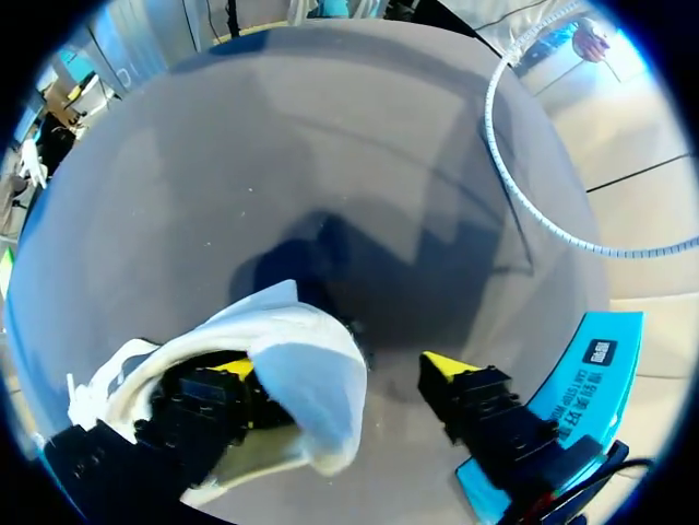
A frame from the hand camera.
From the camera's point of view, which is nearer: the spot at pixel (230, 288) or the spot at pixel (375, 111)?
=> The spot at pixel (230, 288).
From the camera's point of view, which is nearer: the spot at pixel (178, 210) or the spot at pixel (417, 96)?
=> The spot at pixel (178, 210).
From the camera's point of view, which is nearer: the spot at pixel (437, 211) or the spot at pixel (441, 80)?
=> The spot at pixel (437, 211).
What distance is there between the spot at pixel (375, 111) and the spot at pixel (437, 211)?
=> 119 mm.
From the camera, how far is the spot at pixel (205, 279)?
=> 152 mm.
